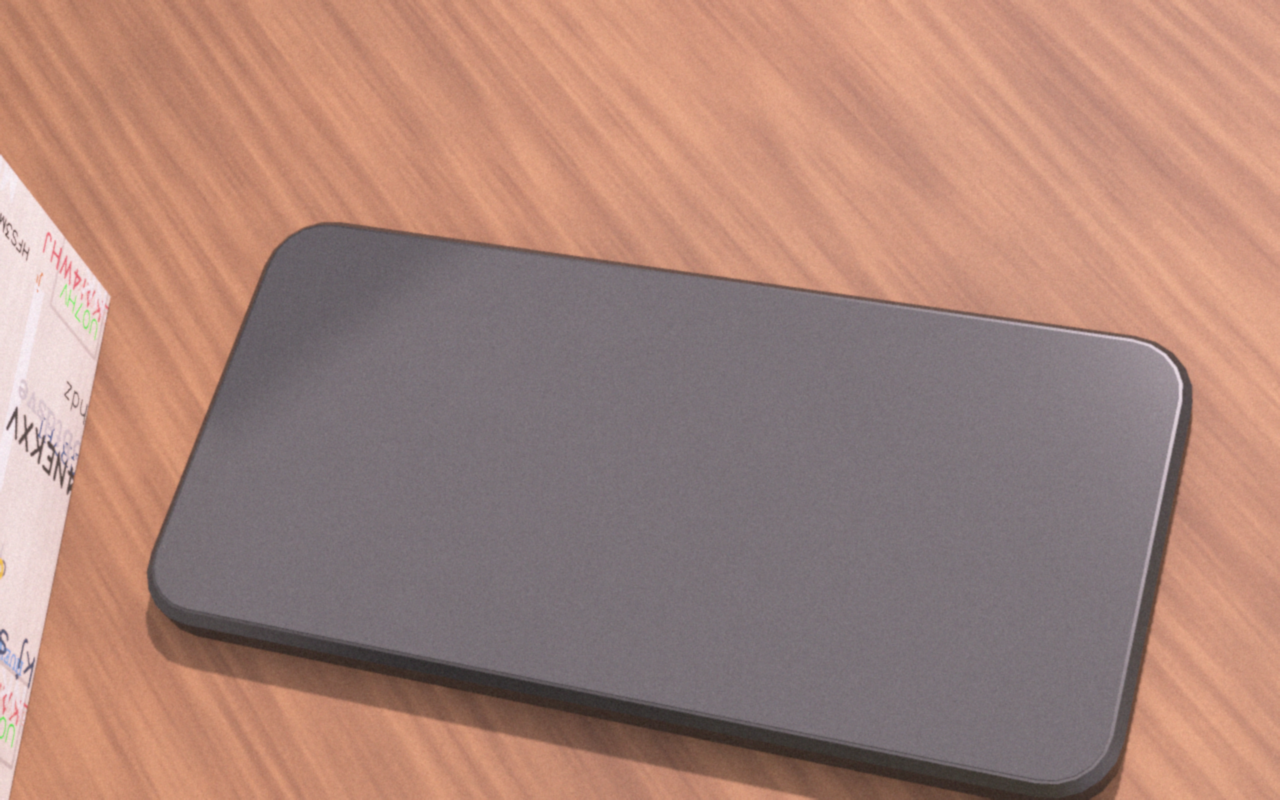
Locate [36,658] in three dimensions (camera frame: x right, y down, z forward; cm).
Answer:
(-9.7, 4.2, 38.7)

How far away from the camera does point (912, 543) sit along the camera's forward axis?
1.174 feet

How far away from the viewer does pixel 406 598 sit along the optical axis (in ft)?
1.216

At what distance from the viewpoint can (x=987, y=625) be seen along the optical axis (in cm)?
34.9

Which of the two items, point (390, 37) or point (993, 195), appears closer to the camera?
point (993, 195)

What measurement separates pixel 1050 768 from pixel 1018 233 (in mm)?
94

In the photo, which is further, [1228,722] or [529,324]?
[529,324]

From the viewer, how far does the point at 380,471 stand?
15.04 inches

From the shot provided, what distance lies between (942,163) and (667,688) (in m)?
0.103

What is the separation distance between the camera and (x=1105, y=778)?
33.8 centimetres

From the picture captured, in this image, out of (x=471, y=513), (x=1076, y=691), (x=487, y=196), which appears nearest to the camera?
(x=1076, y=691)

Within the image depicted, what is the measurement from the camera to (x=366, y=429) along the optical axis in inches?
15.21

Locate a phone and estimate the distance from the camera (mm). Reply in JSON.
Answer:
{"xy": [690, 505], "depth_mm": 368}

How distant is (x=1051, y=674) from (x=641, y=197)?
0.370ft

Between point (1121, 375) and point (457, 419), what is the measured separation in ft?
0.341

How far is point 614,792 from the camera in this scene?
358mm

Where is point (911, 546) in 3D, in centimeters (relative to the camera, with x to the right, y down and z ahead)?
(4.0, 2.2, 35.8)

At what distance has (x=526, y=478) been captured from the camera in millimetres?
376
